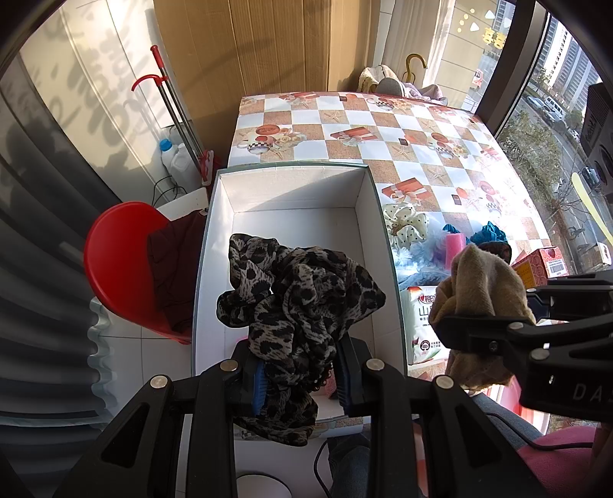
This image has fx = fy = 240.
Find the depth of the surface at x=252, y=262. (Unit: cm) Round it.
10 centimeters.
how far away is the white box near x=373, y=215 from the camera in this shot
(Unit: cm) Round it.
28 centimeters.
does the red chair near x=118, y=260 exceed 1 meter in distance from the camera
No.
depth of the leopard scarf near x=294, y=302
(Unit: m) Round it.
0.09 meters.
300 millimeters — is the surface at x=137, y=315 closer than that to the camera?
No.
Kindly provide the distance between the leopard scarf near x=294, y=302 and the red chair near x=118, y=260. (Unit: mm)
566 millimeters.
